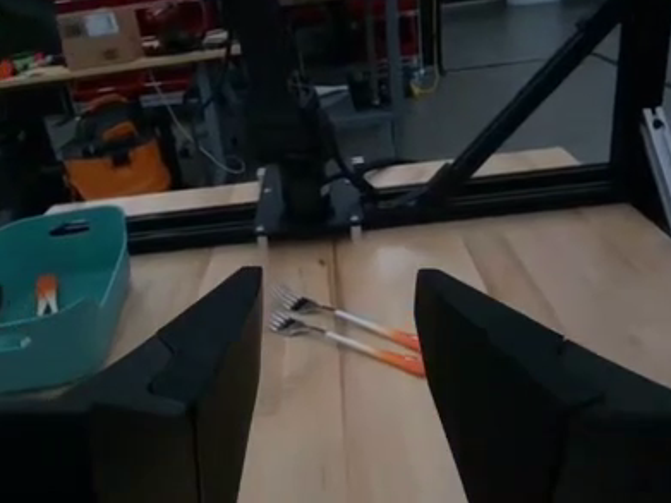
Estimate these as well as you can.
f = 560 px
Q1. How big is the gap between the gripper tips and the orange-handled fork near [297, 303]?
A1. From the fingertips, the distance to the orange-handled fork near [297, 303] comes to 421 millimetres.

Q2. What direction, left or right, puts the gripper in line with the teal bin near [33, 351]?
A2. In the photo, the teal bin near [33, 351] is found to the left of the gripper.

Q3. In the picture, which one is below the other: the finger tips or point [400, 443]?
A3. Point [400, 443] appears below the finger tips in the picture.

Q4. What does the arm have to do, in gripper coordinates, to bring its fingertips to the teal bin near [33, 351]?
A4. In gripper coordinates, the offset from the fingertips to the teal bin near [33, 351] is 222 millimetres left, 205 millimetres down and 274 millimetres forward.

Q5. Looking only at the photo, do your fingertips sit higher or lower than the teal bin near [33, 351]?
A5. In the photo, the fingertips appear higher than the teal bin near [33, 351].

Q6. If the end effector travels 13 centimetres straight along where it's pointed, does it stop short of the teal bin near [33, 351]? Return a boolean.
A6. true

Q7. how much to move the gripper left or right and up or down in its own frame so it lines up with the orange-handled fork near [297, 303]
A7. The alignment correction needed for the orange-handled fork near [297, 303] in the tool frame is 13 millimetres left and 212 millimetres down.

